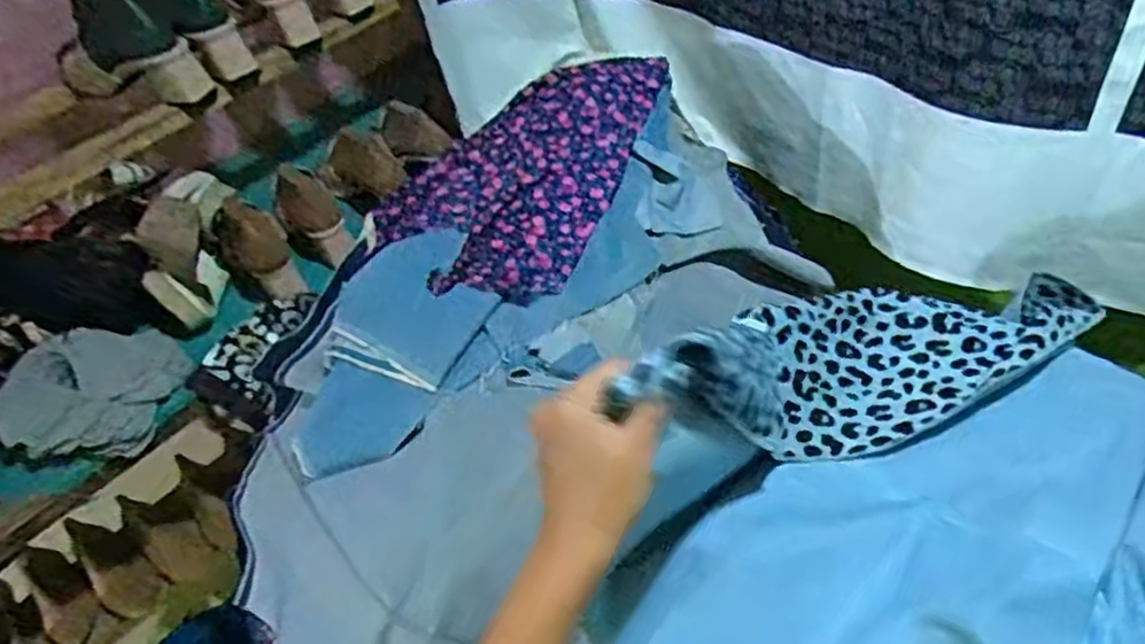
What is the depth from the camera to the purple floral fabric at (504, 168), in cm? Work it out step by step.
Edge pixels: (432, 274), (667, 88)
True size across the line of sight ≈ 36.7 cm
Size in the image = √((667 - 432)² + (274 - 88)²) = 300 px
Focal length ≈ 760 px
Depth = focal length × true size / size in the image = 760 × 36.7 / 300 = 93.0 cm
